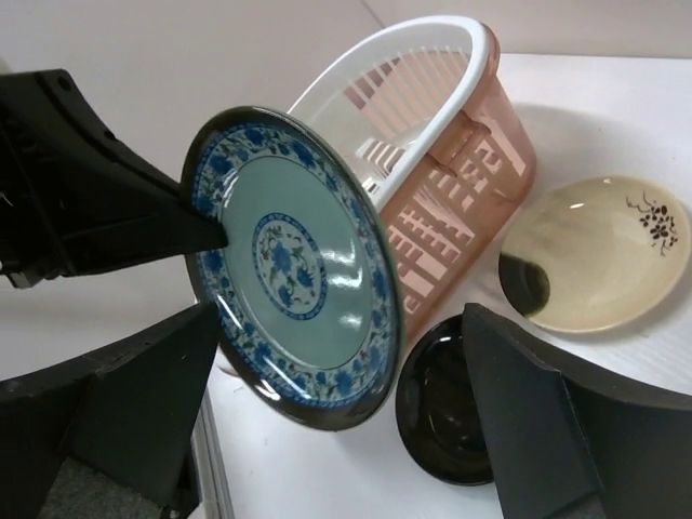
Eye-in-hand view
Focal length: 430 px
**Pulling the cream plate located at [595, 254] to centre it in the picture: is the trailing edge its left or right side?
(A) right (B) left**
(A)

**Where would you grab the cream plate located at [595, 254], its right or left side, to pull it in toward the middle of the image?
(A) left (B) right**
(A)

